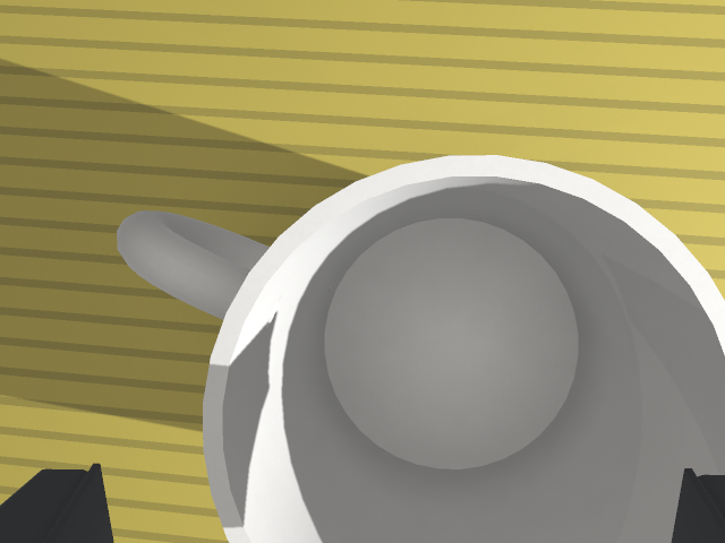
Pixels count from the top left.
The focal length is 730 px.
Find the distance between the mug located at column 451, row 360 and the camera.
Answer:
210 millimetres or so.
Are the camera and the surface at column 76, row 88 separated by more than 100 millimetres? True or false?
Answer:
True
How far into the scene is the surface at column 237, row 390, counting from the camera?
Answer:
About 115 millimetres from the camera.
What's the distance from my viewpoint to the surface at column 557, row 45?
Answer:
It's roughly 209 millimetres from the lens.
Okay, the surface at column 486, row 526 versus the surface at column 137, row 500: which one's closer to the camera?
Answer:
The surface at column 486, row 526 is nearer.
